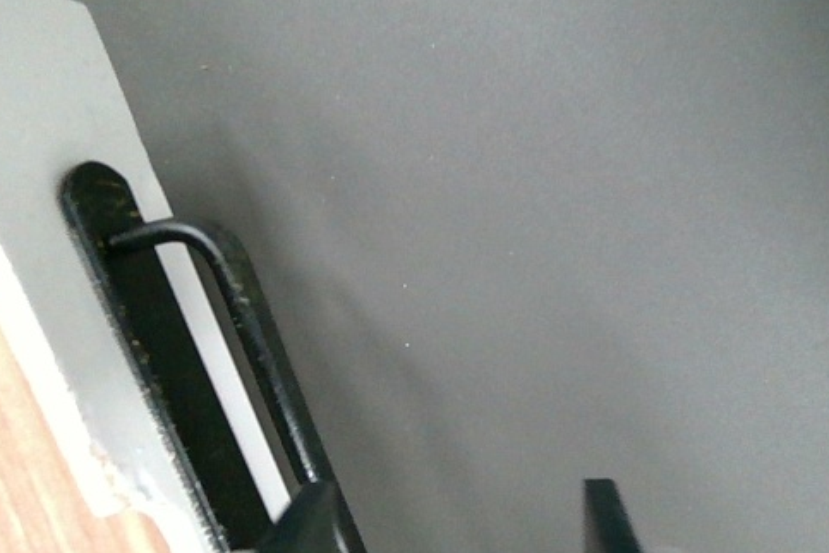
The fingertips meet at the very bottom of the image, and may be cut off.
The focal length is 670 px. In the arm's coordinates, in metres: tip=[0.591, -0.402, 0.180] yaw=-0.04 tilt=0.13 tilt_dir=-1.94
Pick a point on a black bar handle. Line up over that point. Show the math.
Black bar handle: at (254, 368)
Where the gripper would land: (496, 332)
Error right in the picture ≈ -0.062 m
Error up in the picture ≈ 0.034 m (as if seen from straight overhead; perspective puts the point's pixel below the landing spot)
Picture right, in the arm's axes = (cos(yaw), sin(yaw)) = (cos(-0.04), sin(-0.04)) = (0.999, -0.040)
Picture up, in the arm's axes = (-sin(yaw), cos(yaw)) = (0.040, 0.999)
Move = error right · picture right + error up · picture up = -0.062 · (0.999, -0.040) + 0.034 · (0.040, 0.999) = (-0.061, 0.036) m
Goal = tip + move = (0.591, -0.402) + (-0.061, 0.036) = (0.530, -0.366) m
Distance to move = √((-0.061)² + 0.036²) = 0.071 m
Lined up to begin with (within 0.02 m)? 0.071 ≥ 0.02, so no
